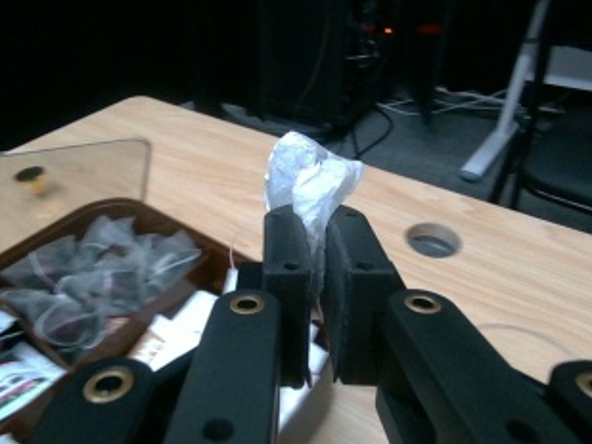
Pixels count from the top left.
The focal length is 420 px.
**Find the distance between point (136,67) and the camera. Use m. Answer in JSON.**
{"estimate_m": 1.233}

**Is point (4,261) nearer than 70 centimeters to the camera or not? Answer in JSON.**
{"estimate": true}

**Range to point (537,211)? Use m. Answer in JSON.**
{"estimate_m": 1.181}

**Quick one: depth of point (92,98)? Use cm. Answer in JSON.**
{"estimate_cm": 110.6}

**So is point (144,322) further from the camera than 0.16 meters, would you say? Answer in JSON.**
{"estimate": true}

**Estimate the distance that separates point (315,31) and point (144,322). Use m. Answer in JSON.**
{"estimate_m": 1.427}

